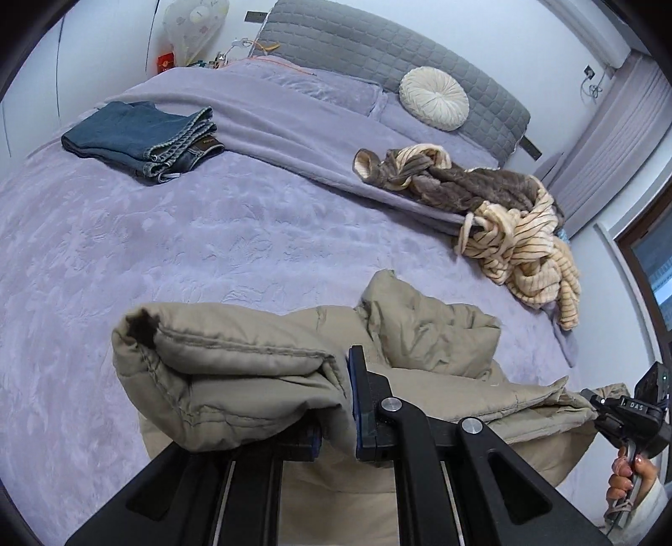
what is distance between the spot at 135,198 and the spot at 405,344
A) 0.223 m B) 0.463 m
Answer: B
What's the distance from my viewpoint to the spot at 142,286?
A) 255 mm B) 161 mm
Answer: A
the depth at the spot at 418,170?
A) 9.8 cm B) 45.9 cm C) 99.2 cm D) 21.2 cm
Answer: B
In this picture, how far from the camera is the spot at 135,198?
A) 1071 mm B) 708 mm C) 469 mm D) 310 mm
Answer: D
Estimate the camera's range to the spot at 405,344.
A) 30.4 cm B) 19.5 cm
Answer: A
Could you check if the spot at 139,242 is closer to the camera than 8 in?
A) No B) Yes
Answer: A
